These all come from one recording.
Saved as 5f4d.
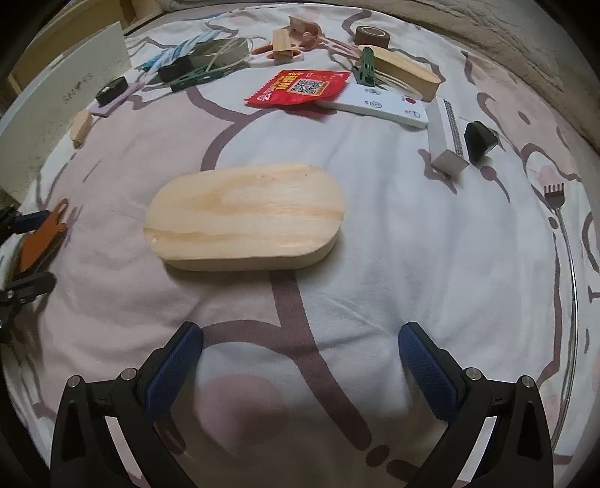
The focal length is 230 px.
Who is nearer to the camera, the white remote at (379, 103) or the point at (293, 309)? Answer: point at (293, 309)
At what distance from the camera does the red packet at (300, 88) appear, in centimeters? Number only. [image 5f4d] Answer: 13.6
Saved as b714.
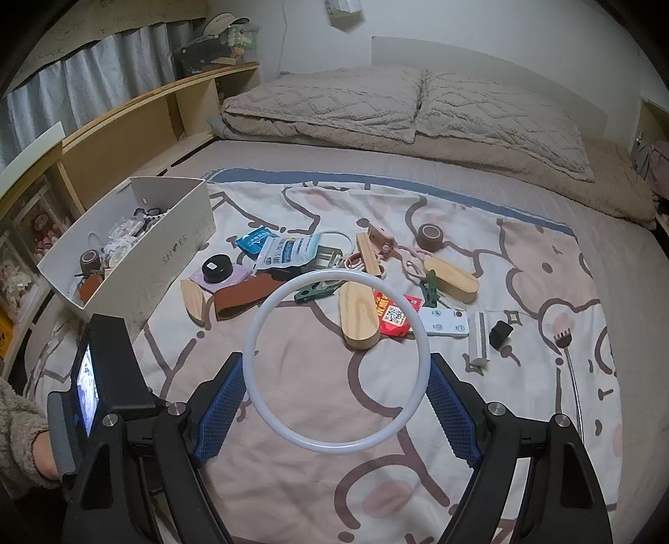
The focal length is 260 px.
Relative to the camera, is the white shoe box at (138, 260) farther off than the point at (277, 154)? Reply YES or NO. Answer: NO
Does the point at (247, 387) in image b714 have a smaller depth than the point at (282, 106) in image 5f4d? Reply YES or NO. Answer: YES
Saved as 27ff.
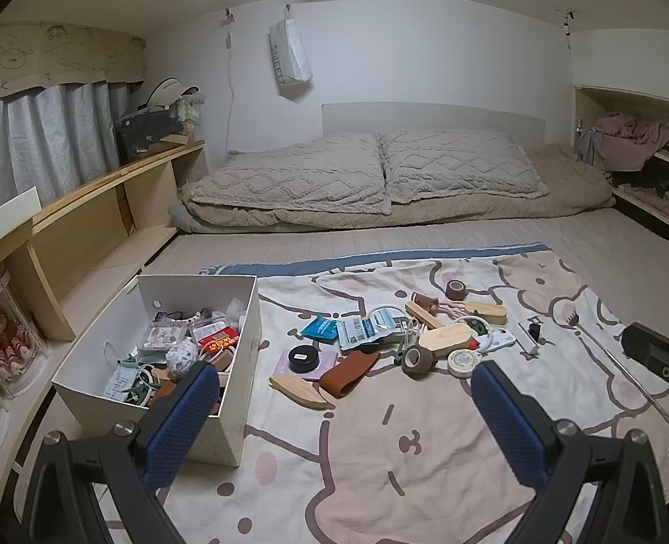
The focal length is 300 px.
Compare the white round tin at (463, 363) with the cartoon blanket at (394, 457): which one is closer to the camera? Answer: cartoon blanket
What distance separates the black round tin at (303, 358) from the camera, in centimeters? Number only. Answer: 44.7
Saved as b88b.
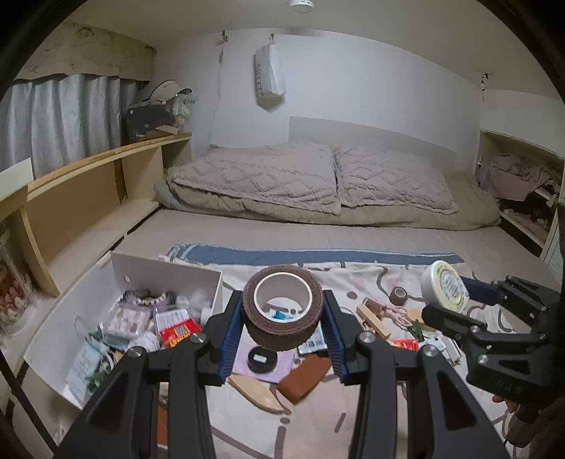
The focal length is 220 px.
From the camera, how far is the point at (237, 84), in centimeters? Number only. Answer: 92.1
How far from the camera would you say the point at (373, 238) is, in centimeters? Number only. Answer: 74.0
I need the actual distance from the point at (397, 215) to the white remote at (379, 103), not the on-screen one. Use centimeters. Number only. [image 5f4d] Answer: 9.1
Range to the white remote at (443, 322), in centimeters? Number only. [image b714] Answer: 29.6
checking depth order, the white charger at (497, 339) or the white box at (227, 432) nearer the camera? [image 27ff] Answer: white box
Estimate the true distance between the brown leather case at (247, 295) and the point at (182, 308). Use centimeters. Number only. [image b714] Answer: 10.8
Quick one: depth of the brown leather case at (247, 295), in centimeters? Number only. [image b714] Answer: 33.2
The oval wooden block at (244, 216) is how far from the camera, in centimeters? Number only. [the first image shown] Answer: 9.2
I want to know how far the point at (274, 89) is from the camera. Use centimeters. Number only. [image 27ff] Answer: 115.0
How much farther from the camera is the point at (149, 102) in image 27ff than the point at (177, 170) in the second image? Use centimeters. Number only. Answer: 23.2
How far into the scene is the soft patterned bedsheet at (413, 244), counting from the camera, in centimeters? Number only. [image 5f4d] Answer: 10.5
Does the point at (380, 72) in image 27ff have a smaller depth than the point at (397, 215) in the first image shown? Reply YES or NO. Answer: NO
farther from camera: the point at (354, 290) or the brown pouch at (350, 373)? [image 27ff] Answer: point at (354, 290)
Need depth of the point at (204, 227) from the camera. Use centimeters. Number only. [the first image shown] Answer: 9.2
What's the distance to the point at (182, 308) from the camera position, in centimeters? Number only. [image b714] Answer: 33.2
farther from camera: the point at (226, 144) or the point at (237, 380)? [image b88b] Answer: point at (226, 144)
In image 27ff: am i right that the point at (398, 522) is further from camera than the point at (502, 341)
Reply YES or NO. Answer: NO
